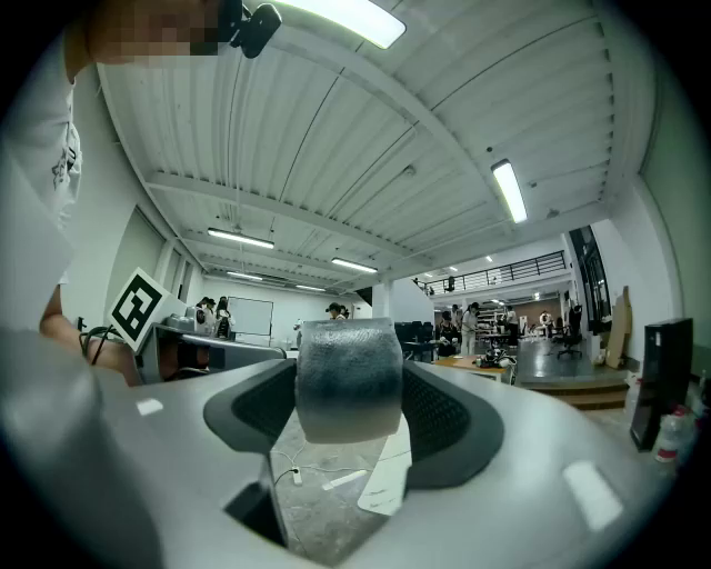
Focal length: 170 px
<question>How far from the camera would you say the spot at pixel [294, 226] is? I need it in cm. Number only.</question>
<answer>298.4</answer>
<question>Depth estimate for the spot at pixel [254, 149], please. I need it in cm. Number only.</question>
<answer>140.2</answer>
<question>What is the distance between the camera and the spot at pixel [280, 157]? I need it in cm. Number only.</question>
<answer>154.6</answer>
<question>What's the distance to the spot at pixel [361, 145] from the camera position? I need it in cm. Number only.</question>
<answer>142.7</answer>
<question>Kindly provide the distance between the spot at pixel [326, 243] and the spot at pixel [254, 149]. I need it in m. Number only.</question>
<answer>2.396</answer>
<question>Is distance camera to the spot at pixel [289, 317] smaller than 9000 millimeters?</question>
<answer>yes</answer>
